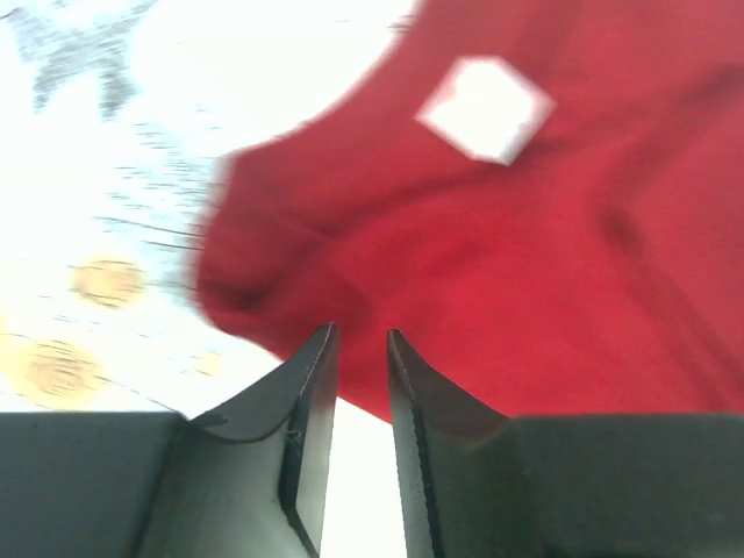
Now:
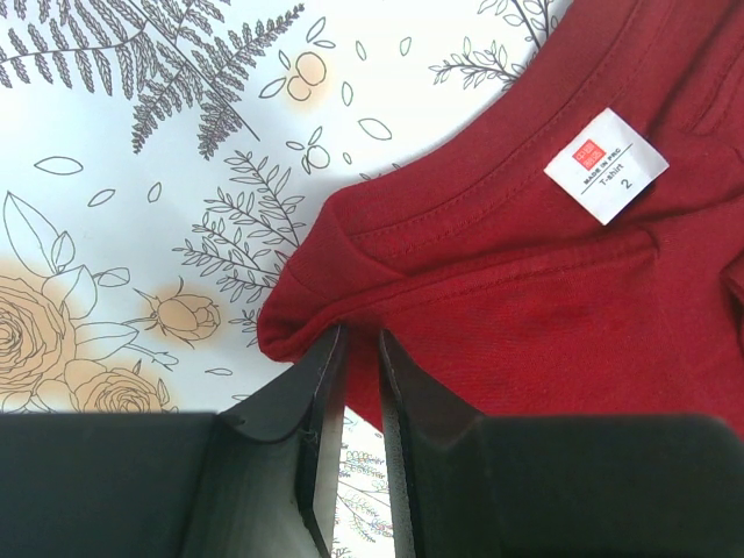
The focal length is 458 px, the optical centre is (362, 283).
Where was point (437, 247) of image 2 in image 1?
[341, 195]
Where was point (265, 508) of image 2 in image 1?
on the gripper
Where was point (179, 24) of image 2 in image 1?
out of view
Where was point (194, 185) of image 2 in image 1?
[98, 152]
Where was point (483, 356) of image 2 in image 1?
[398, 296]
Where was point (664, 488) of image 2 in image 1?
on the gripper
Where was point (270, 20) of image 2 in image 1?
out of view
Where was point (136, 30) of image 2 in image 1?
out of view
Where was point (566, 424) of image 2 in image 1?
on the gripper
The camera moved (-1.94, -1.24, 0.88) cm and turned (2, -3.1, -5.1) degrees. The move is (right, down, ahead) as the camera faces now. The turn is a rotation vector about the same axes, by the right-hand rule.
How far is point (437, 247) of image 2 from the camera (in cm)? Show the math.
In image 1: (341, 195)
Lens distortion: small
Corrected for the turn = (341, 195) rotated by (-2, 3.1, 5.1) degrees = (373, 211)
Parallax in x = 373 − 437 = -64 px
Pixels from centre = 373 − 362 = 11 px
Depth = (focal length × move right − pixels from centre × move ahead) ÷ parallax = (458 × (-1.94) − 11 × 0.88) ÷ (-64) = (-888.52 − 9.68) ÷ (-64) = -898.2 ÷ (-64) = 14.0 cm
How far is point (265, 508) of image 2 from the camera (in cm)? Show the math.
In image 1: it moves with the camera, so can't triangulate
Estimated depth ≈ 5.2 cm
